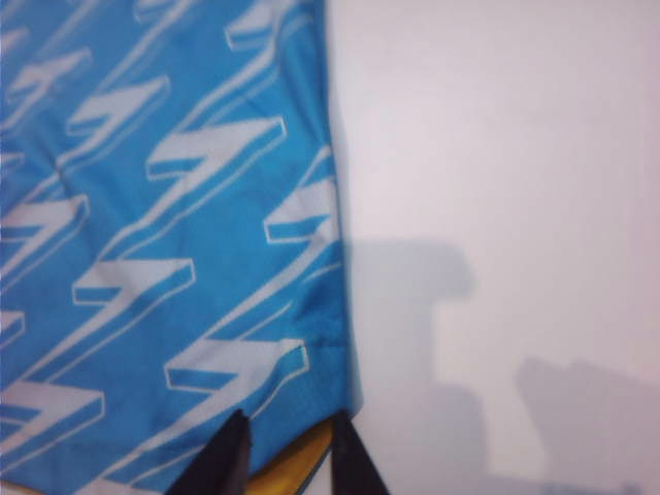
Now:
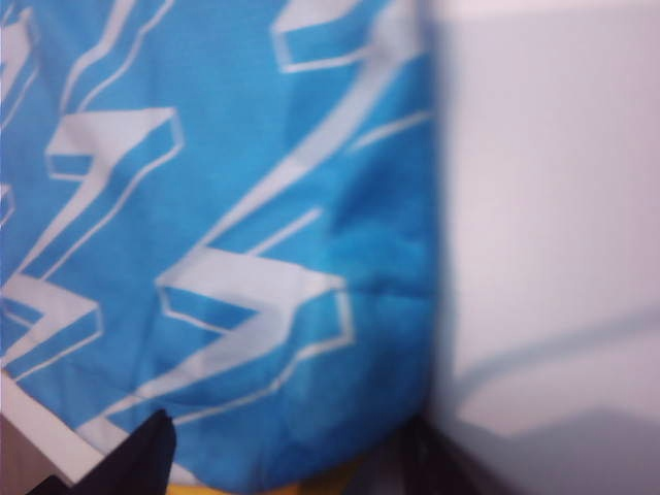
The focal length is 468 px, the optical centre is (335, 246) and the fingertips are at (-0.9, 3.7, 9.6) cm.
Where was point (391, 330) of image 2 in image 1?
[327, 363]
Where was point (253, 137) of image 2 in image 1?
[244, 275]
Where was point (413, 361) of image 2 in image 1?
[338, 378]
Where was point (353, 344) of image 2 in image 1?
[309, 370]
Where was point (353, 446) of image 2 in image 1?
[309, 421]
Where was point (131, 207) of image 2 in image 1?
[148, 320]
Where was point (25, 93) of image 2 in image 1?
[59, 246]
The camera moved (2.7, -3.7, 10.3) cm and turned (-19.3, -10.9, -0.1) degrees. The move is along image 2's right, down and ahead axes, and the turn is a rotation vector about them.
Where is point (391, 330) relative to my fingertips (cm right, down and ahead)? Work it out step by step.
Match in image 1: (327, 363)
Lens distortion: small
Corrected for the turn = (327, 363) rotated by (19.3, 10.9, 0.1) degrees = (417, 203)
Disparity in y = 203 - 330 = -127 px
Pixels from centre = 203 - 246 = -43 px
Depth = (focal length * move down - pixels from centre * move ahead) / disparity = (468 * (-3.7) - (-43) * 10.3) / (-127) = (-1731.6 - (-442.9)) / (-127) = -1288.7 / (-127) = 10.1 cm
Right of the camera = (x - centre x) * depth / focal length = (391 - 335) * 10.1 / 468 = 1.2 cm
Down from the camera = (y - centre y) * depth / focal length = (330 - 246) * 10.1 / 468 = 1.8 cm
Offset = (right, down, depth) - fingertips = (1.2, 1.8, 10.1) - (-0.9, 3.7, 9.6) = (2.1, -1.9, 0.5) cm
If I closed now, would that point be between the fingertips? no
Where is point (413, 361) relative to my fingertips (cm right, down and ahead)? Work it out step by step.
Match in image 1: (338, 378)
Lens distortion: small
Corrected for the turn = (338, 378) rotated by (19.3, 10.9, 0.1) degrees = (427, 218)
Disparity in y = 218 - 361 = -143 px
Pixels from centre = 218 - 246 = -28 px
Depth = (focal length * move down - pixels from centre * move ahead) / disparity = (468 * (-3.7) - (-28) * 10.3) / (-143) = (-1731.6 - (-288.4)) / (-143) = -1443.2 / (-143) = 10.1 cm
Right of the camera = (x - centre x) * depth / focal length = (413 - 335) * 10.1 / 468 = 1.7 cm
Down from the camera = (y - centre y) * depth / focal length = (361 - 246) * 10.1 / 468 = 2.5 cm
Offset = (right, down, depth) - fingertips = (1.7, 2.5, 10.1) - (-0.9, 3.7, 9.6) = (2.6, -1.2, 0.5) cm
If I closed now, would that point be between the fingertips? maybe
